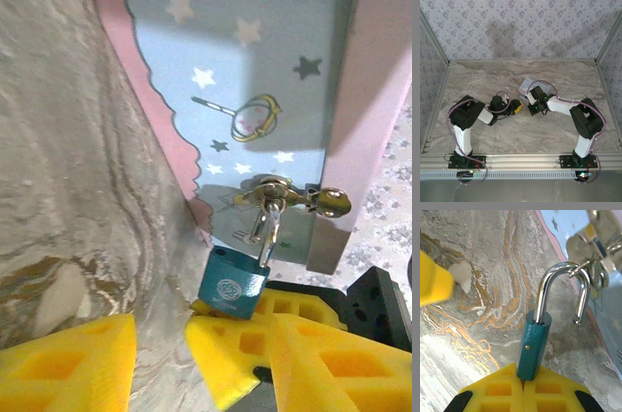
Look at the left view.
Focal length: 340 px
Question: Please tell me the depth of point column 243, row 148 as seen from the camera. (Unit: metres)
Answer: 0.122 m

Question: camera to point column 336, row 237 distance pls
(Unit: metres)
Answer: 0.154 m

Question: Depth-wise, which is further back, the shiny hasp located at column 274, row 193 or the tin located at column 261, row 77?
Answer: The shiny hasp

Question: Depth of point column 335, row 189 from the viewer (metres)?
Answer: 0.126 m

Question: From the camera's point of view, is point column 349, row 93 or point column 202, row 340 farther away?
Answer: Point column 202, row 340

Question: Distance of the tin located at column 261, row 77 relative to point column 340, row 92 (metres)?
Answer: 0.021 m

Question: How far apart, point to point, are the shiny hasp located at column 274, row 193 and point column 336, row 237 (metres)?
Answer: 0.041 m

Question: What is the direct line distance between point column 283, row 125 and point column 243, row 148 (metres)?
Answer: 0.019 m

